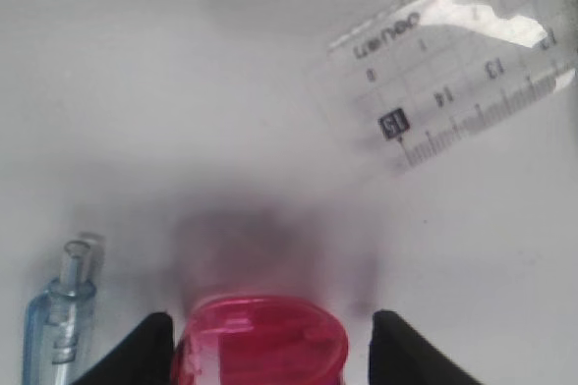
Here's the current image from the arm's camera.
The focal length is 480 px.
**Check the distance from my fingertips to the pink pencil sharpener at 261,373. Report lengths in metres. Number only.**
0.022

